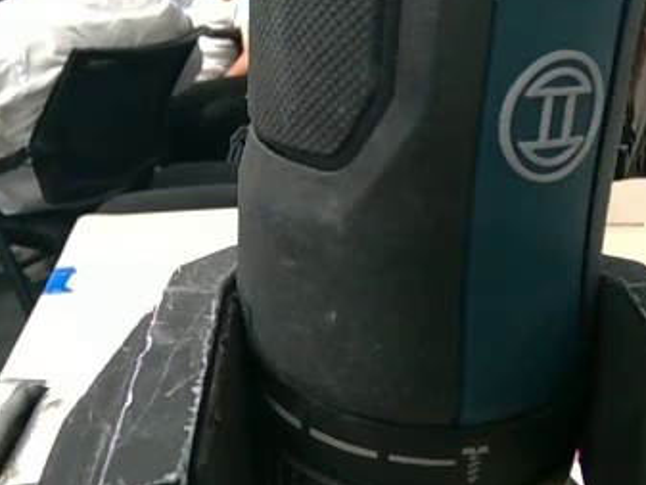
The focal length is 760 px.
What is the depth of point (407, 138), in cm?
6.1
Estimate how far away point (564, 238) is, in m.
0.07
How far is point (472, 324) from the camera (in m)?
0.07
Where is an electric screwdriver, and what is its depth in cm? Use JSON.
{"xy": [439, 68], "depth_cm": 6.0}
